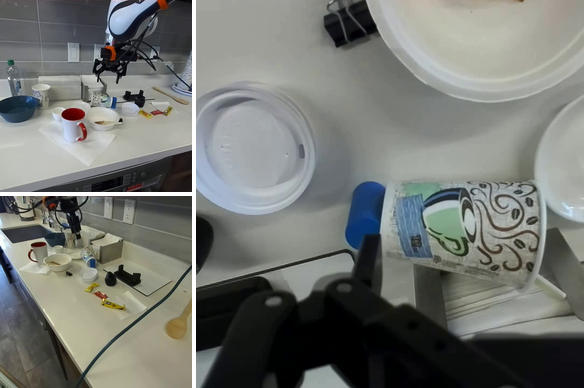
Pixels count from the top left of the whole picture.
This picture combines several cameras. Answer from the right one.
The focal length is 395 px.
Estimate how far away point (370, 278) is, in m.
0.126
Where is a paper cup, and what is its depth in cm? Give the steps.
Pixel: (464, 231)
Edges: (463, 182), (464, 274)
Span in pixels = √((464 - 463)² + (274 - 182)²) = 92 px
True span ≈ 6.6 cm
Depth = focal length × true span / span in pixels = 395 × 6.6 / 92 = 28.3 cm
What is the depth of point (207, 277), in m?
0.372
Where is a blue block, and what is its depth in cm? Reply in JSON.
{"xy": [365, 213], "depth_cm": 28.5}
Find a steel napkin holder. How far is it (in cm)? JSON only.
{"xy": [577, 280], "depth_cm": 31.1}
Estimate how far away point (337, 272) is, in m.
0.373
